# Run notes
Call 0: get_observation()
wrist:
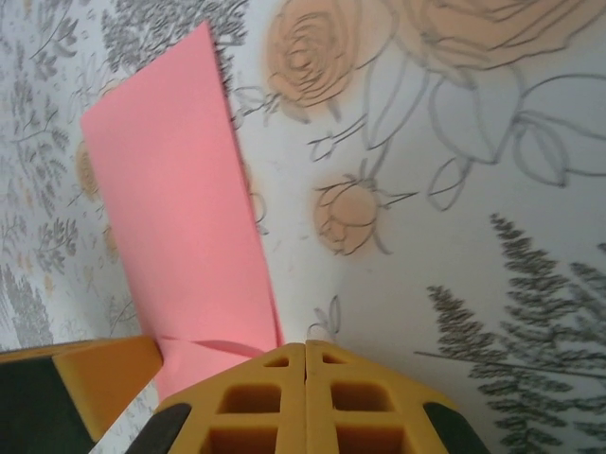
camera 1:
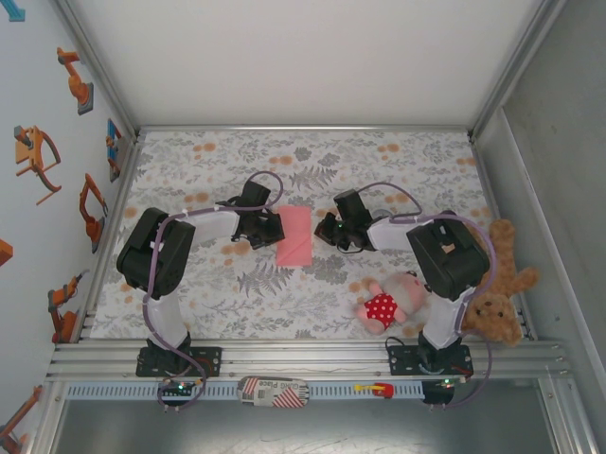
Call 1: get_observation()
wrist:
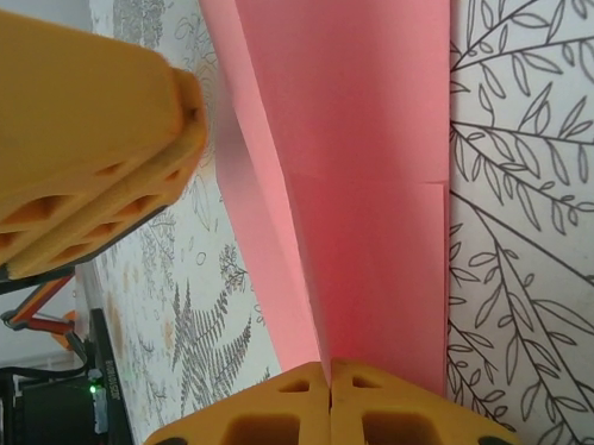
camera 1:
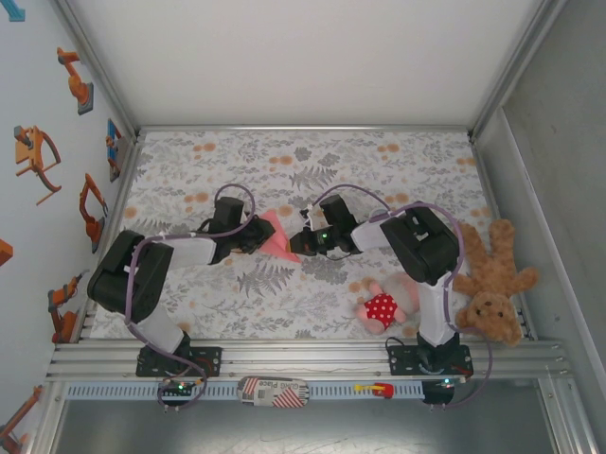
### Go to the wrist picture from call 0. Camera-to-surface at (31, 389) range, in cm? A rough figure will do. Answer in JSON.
{"value_cm": 13}

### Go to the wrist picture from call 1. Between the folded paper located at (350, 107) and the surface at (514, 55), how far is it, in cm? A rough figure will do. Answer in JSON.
{"value_cm": 4}

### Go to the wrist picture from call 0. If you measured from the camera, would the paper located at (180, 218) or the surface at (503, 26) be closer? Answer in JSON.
{"value": "surface at (503, 26)"}

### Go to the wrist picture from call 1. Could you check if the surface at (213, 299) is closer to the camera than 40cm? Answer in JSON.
{"value": true}

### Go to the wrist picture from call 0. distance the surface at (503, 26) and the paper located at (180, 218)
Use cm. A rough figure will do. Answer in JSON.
{"value_cm": 11}

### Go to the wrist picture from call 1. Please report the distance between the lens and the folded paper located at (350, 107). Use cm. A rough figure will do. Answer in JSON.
{"value_cm": 10}

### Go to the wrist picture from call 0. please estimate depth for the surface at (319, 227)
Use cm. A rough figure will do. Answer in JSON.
{"value_cm": 9}

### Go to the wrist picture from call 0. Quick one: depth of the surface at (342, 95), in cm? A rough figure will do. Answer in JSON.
{"value_cm": 8}

